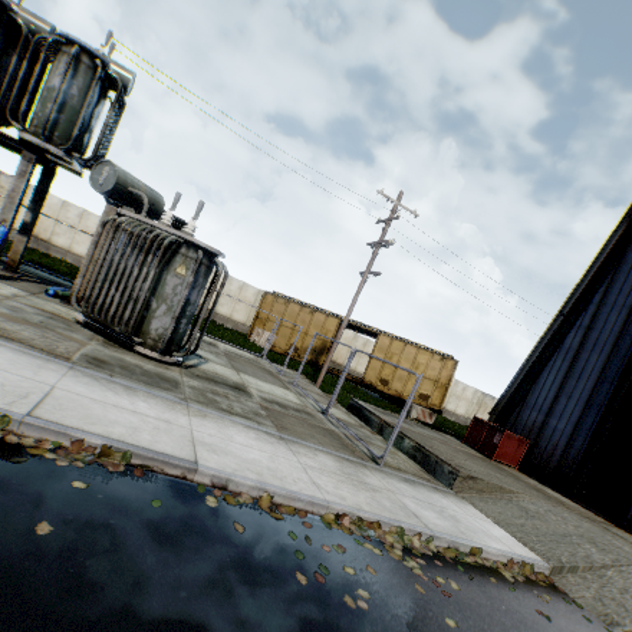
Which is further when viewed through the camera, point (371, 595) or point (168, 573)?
point (371, 595)

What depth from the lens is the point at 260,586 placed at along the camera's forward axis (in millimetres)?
3792

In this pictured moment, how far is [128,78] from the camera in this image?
16.1 metres

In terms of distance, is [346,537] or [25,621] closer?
[25,621]

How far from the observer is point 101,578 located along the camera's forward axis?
3.15 m

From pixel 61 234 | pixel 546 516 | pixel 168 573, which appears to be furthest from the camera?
pixel 61 234

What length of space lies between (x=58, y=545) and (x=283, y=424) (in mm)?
6593

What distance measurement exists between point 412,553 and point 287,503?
1.91 metres

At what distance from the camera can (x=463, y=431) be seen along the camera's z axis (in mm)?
31274

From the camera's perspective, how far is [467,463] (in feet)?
39.8

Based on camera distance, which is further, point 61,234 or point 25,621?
point 61,234

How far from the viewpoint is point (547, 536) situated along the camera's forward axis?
8.57m

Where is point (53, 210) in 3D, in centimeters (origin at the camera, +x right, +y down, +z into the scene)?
(-1642, -637, 3064)

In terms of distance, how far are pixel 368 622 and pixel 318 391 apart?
14.9m

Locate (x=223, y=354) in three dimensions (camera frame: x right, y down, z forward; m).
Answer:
(-3.52, 1.57, 17.73)

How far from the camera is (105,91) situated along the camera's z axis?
14.9 meters

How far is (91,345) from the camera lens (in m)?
9.65

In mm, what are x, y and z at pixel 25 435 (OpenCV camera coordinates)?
(-3057, 1290, 4830)

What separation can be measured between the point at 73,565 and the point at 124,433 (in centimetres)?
247

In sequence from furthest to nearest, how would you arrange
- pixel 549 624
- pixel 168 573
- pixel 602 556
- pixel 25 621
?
pixel 602 556 → pixel 549 624 → pixel 168 573 → pixel 25 621

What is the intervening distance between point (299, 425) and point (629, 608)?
22.5ft

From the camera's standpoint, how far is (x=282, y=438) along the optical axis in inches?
333

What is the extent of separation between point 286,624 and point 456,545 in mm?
4199
